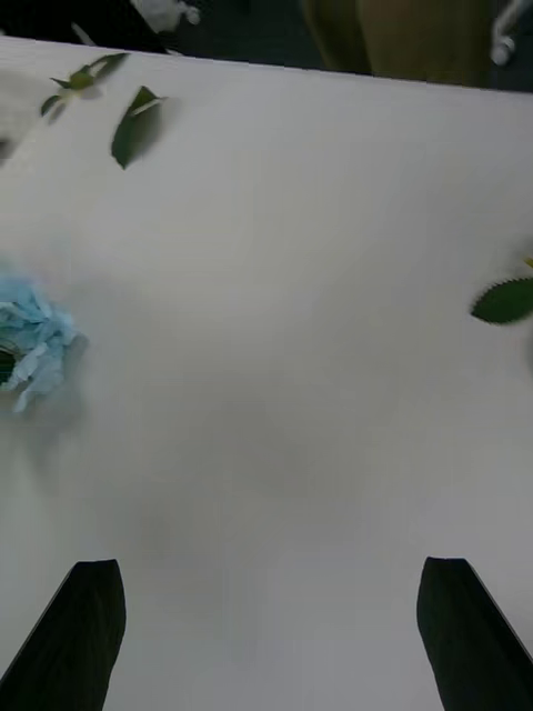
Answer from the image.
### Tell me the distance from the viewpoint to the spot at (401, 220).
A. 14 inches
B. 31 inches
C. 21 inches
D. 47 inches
A

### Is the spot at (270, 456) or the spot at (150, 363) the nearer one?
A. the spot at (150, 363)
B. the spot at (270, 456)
B

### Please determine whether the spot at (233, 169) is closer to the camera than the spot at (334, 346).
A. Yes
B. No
B

